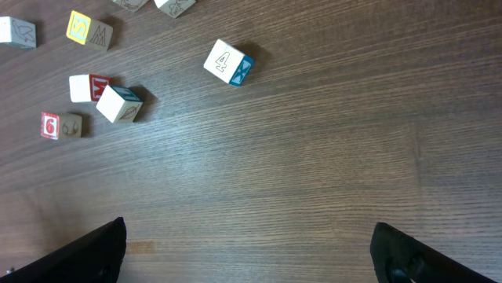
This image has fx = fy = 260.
Would the cube at (18, 34) be cut away before the middle if you cropped the photo bit by bit from its right side? -> no
Seen from the wrist camera, if the cube at (18, 34) were carried over to a box held by the gripper, which way would the cube at (18, 34) move, left or right? -> right
